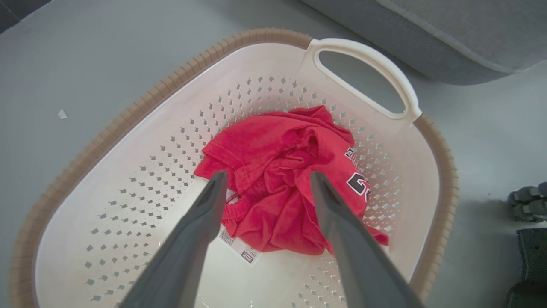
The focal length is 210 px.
Q1. Give me the range from the camera to the spot seen at 239,250.
A1. approx. 10.6 inches

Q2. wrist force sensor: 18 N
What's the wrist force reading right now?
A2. The wrist force sensor reads 18 N.

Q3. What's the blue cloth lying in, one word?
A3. Basket (cloth's red, not blue).

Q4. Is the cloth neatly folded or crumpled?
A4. Crumpled in a heap.

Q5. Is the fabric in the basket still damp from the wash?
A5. Can't tell dampness from a photo.

